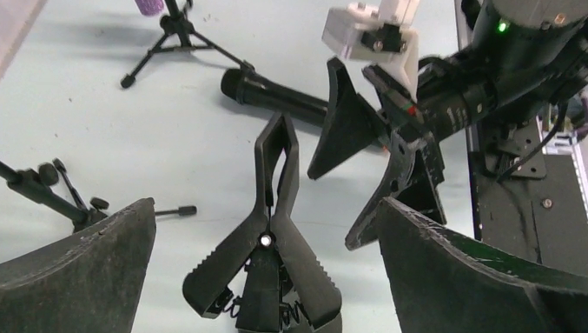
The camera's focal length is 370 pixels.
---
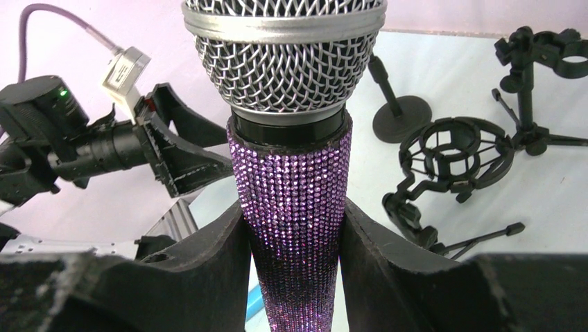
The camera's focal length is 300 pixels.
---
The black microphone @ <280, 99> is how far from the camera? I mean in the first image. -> 0.491 m, roughly.
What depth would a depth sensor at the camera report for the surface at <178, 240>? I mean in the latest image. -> Roughly 0.748 m from the viewpoint.
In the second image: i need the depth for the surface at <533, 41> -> Maybe 0.283 m.
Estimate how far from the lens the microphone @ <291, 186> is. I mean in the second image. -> Approximately 0.090 m.
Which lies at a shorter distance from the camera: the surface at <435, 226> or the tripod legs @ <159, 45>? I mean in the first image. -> The surface at <435, 226>, I think.
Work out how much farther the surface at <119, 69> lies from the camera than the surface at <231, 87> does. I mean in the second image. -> Roughly 0.228 m farther from the camera.
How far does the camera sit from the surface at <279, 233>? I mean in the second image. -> It's roughly 0.103 m from the lens.
